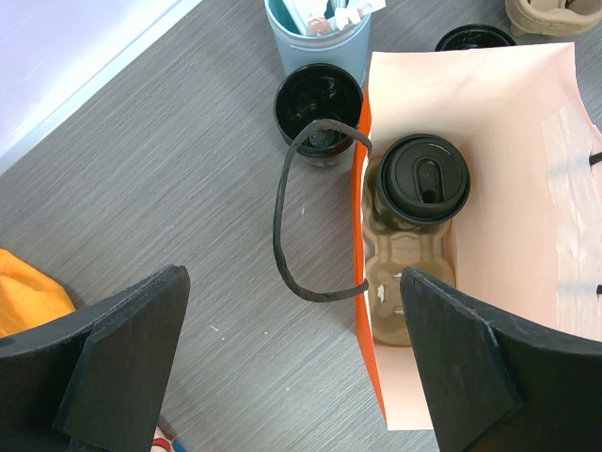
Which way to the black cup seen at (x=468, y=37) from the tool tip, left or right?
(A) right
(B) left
A
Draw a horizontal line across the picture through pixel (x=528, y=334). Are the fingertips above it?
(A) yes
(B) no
A
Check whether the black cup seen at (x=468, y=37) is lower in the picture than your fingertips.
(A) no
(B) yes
A
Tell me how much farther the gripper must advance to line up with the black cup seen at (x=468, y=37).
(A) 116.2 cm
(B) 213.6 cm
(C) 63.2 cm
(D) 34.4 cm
D
